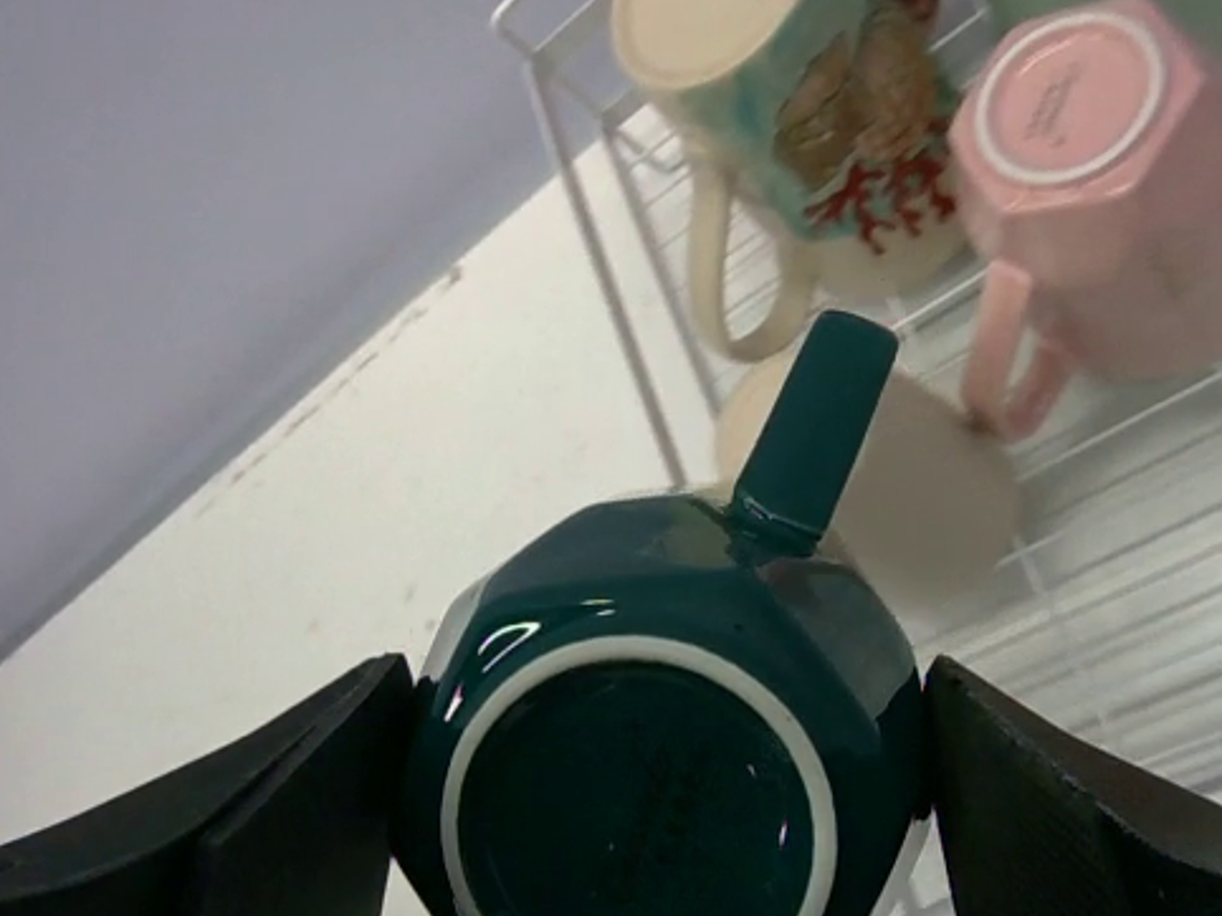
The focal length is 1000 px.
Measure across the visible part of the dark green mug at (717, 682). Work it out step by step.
Physical size ~ 6.7 cm
Edge pixels: (426, 696), (917, 673)
Apparent size = sqrt((917 - 426)**2 + (696 - 673)**2) = 492 px
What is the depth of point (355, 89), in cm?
52.9
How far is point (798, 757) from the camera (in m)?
0.114
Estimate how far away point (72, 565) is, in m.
0.833
